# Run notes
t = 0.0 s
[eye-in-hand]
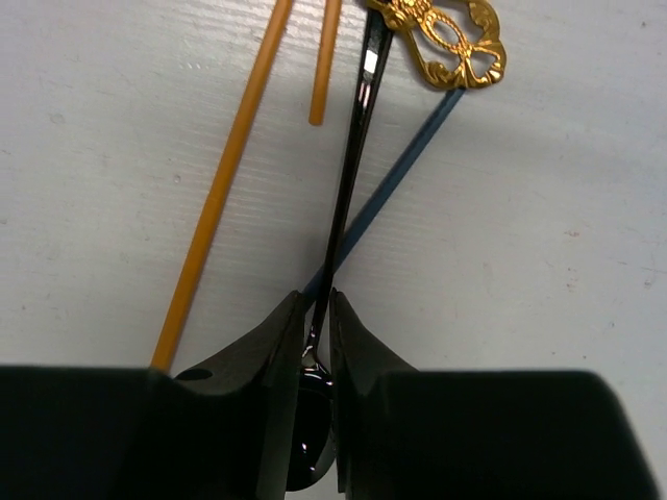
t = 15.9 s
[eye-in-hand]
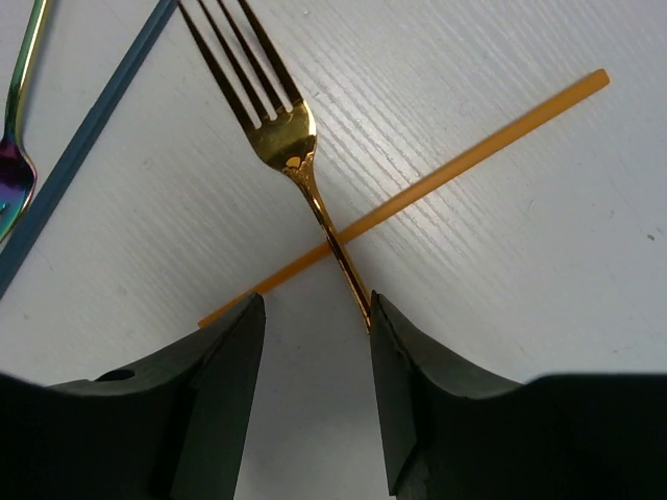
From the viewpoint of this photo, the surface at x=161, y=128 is 0.16 m away.
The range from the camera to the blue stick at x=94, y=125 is 0.16 m.
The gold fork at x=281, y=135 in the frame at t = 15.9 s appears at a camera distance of 0.16 m.
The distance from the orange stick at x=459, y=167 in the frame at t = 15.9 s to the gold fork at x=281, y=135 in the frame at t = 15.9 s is 0.07 m.
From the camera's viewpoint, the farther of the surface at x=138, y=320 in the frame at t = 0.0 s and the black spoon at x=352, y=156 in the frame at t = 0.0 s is the surface at x=138, y=320 in the frame at t = 0.0 s.
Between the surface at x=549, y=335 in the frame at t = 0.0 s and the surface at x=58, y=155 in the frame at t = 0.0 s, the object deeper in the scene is the surface at x=549, y=335 in the frame at t = 0.0 s.
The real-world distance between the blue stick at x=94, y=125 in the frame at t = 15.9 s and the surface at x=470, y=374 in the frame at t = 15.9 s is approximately 0.16 m.
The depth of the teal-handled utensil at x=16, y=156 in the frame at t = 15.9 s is 0.16 m.
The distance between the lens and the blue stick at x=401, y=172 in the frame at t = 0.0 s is 0.14 m.
